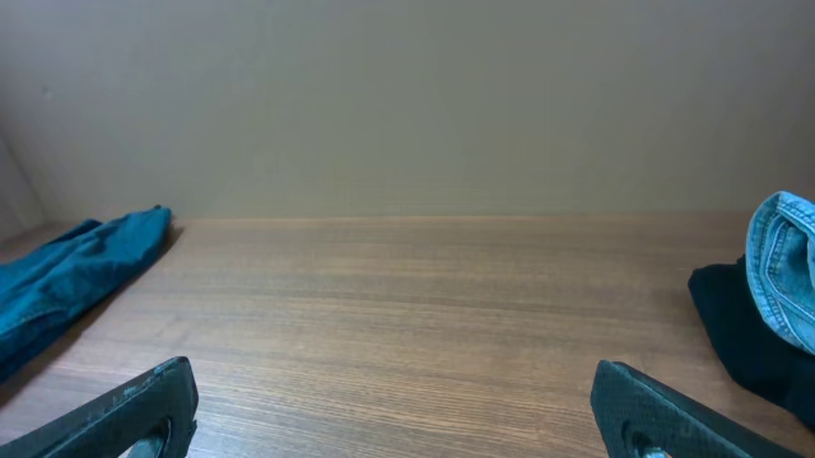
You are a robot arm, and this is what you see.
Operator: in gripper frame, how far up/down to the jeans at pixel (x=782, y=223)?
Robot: 1.7 inches down.
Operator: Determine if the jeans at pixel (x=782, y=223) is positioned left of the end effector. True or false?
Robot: False.
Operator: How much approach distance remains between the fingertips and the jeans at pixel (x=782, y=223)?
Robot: 7.4 inches.
